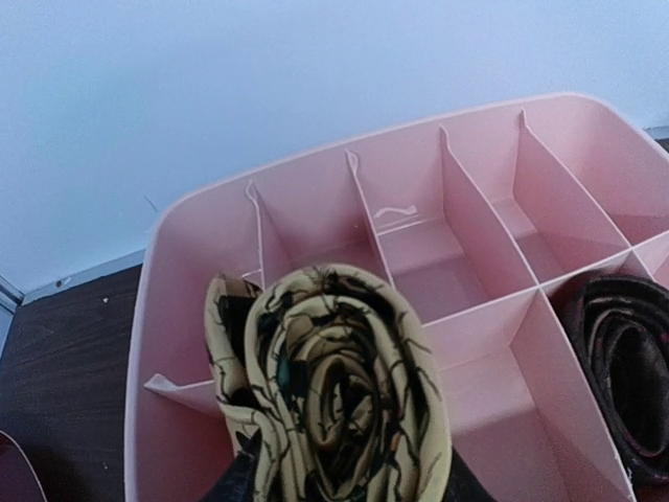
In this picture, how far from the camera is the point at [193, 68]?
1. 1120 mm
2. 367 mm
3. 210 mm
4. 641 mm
3
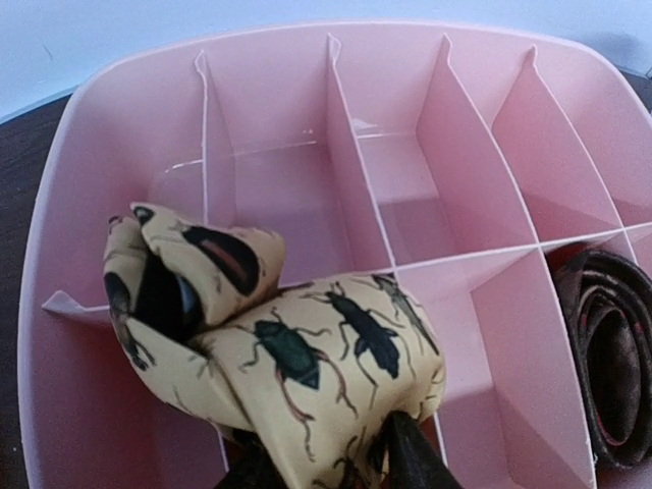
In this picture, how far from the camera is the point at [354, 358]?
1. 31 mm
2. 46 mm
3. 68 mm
3
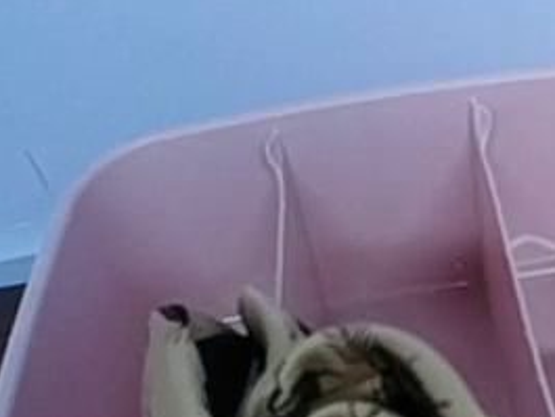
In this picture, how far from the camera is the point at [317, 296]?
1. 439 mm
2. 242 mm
2
